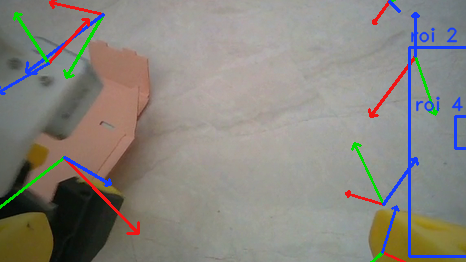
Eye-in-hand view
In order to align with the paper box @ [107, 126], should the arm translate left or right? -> left
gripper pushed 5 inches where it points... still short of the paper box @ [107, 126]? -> yes
